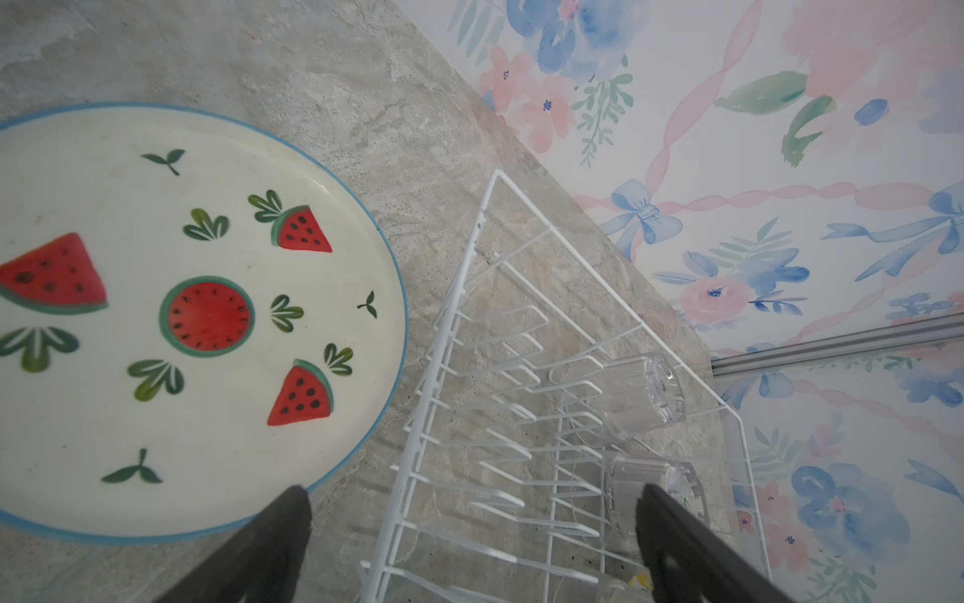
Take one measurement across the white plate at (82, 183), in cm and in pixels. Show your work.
Real size ≈ 20.5 cm
Opposite edges: (203, 113), (203, 533)
Size in pixels = 533 - 113 = 420 px
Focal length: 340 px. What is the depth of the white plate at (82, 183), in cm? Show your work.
Distance = focal length · real size / size in pixels = 340 · 20.5 / 420 = 16.6 cm
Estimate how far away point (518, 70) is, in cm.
43.7
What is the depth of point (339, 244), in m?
0.24
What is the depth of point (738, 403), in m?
0.79
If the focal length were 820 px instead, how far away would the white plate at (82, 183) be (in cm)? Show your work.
Distance = focal length · real size / size in pixels = 820 · 20.5 / 420 = 40.0 cm
